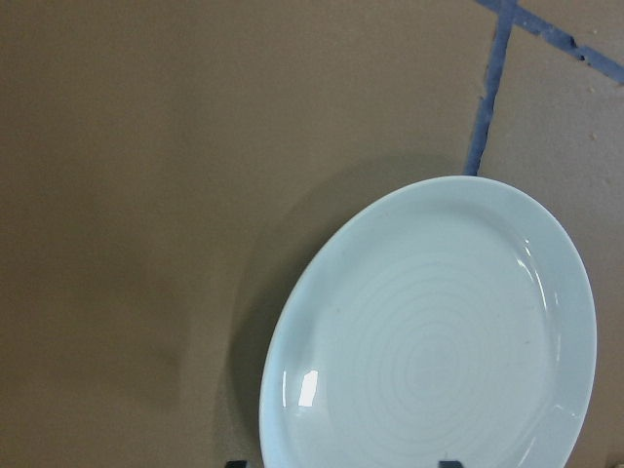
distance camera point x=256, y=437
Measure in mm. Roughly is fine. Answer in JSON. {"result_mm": 194}
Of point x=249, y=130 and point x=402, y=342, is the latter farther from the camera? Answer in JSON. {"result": true}
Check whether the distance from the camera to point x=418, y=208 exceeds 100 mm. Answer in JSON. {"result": true}
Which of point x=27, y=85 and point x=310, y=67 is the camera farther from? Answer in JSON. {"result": "point x=310, y=67"}
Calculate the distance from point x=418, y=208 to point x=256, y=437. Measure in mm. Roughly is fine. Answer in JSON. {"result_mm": 122}
